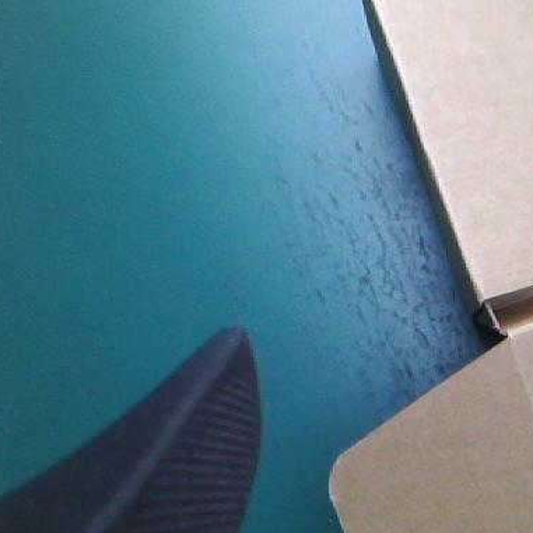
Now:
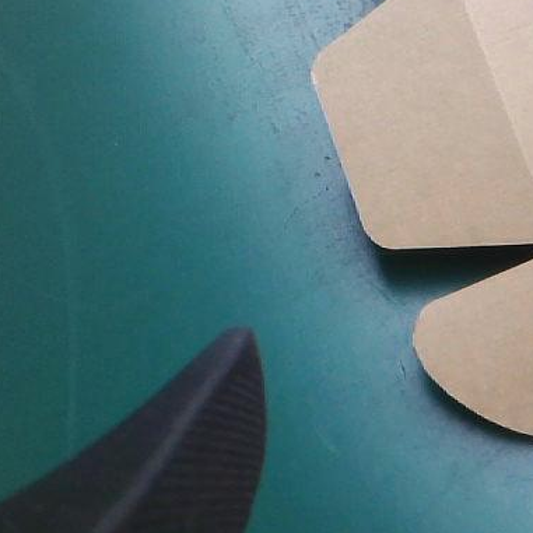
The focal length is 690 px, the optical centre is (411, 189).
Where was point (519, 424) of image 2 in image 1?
out of view
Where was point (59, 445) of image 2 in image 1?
out of view
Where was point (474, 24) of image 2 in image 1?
out of view
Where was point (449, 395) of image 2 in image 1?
out of view
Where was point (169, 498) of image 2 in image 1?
on the gripper
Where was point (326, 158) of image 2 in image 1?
hidden
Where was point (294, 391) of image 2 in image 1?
out of view
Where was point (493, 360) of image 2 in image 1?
out of view
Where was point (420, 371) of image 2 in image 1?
out of view
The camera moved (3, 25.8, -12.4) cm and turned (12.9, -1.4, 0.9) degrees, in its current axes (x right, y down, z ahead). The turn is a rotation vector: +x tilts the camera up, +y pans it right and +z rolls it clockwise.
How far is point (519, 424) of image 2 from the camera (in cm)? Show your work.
Same point in image 1: out of view, so can't triangulate
Depth by eye ≈ 35.5 cm
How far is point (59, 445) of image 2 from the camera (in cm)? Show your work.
Same point in image 1: out of view, so can't triangulate
Depth by eye ≈ 38.0 cm
